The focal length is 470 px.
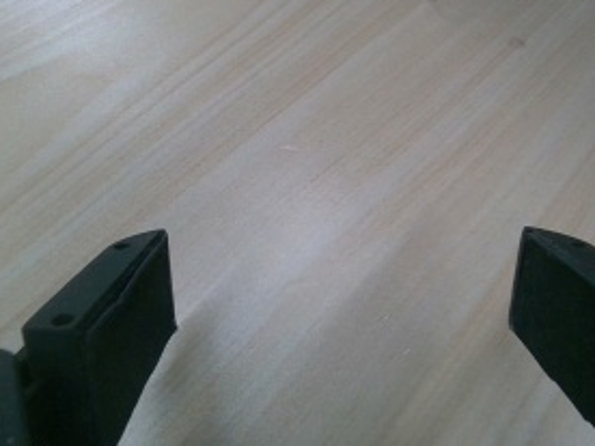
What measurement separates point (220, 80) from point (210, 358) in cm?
9.3

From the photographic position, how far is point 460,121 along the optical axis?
0.160m

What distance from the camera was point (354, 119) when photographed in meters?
0.157

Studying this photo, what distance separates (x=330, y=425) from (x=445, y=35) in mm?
145

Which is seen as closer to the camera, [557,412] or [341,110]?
[557,412]

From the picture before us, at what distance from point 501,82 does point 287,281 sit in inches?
4.29

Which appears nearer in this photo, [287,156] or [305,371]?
[305,371]

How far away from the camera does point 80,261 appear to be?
0.423 feet

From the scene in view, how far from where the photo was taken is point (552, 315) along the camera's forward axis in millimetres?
84

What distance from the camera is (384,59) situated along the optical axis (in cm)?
17.1

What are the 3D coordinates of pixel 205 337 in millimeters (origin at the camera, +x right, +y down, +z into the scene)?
(-24, 30, 122)

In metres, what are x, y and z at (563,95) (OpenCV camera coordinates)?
(0.096, -0.046, 0.168)

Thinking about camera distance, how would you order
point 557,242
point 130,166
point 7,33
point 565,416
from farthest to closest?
point 7,33 > point 130,166 > point 565,416 > point 557,242

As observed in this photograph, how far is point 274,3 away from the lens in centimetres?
18.0

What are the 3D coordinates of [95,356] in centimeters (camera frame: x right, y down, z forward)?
(-2.8, 1.9, 6.6)

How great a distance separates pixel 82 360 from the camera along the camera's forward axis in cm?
6.4

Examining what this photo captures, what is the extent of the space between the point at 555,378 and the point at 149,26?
166mm

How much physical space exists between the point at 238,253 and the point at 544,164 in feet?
0.342

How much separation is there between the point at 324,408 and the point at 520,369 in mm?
54

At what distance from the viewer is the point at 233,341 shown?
0.400 feet

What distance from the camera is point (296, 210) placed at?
5.54 inches

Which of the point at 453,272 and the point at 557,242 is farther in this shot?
the point at 453,272

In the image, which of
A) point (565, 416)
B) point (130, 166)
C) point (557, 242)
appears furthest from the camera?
point (130, 166)
